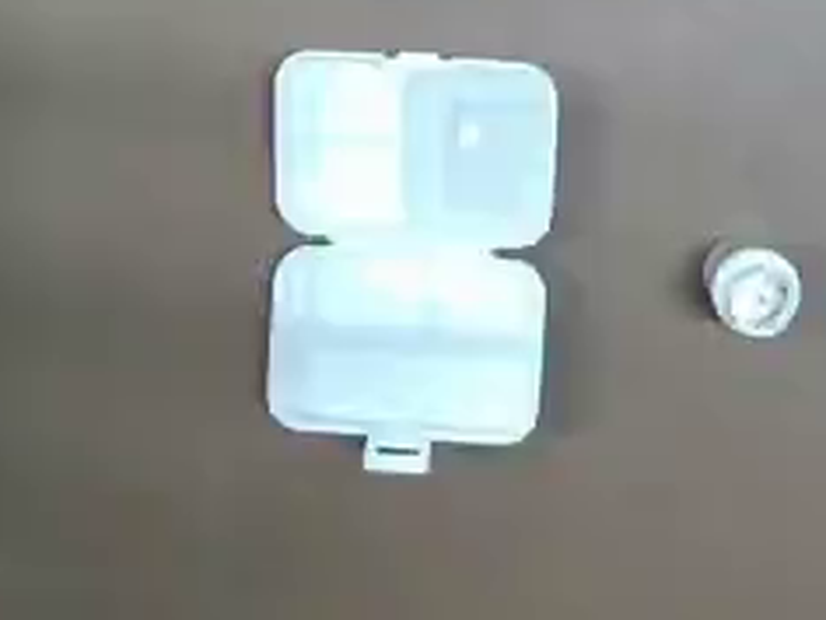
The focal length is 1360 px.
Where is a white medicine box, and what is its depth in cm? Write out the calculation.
Pixel: (411, 155)
Endpoints: (407, 471), (417, 58)
Apparent span = sqrt((417 - 407)**2 + (471 - 58)**2) = 413 px
True span ~ 16.2 cm
Distance from the camera = focal length * true span / apparent span = 1360 * 16.2 / 413 = 53.3 cm
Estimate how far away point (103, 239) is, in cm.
56.2
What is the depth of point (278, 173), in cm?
53.5
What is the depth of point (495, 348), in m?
0.549
